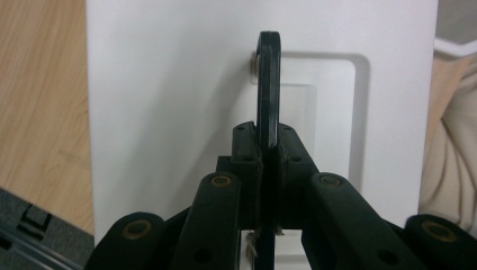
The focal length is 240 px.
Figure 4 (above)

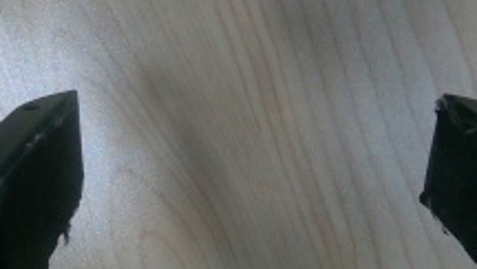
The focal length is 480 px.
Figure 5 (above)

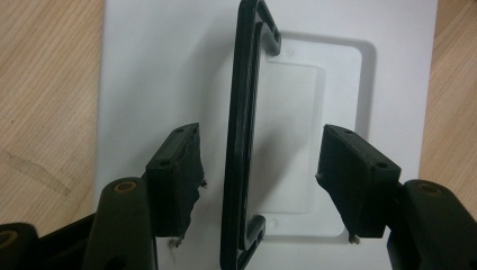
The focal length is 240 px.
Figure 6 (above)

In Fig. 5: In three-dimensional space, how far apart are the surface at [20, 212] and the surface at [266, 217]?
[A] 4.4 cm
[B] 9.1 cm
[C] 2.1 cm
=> B
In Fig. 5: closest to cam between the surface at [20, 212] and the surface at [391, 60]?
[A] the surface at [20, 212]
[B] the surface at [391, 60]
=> A
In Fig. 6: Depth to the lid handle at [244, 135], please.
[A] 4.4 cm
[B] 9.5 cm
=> B
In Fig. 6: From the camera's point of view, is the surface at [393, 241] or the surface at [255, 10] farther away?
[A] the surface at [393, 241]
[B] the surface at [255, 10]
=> B
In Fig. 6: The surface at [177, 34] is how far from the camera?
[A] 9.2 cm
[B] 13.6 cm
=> B
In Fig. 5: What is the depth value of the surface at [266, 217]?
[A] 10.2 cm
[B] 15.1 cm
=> B
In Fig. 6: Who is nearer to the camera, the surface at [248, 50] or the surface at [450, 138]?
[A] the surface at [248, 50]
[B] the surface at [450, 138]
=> A
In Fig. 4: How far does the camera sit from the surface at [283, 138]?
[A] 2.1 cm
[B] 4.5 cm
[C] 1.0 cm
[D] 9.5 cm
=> D
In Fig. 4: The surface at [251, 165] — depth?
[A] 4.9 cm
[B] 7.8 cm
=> B
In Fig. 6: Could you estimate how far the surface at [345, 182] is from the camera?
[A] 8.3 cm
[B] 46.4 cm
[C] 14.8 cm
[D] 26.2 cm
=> A
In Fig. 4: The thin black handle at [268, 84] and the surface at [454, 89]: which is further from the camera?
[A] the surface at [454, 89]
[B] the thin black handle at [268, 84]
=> A
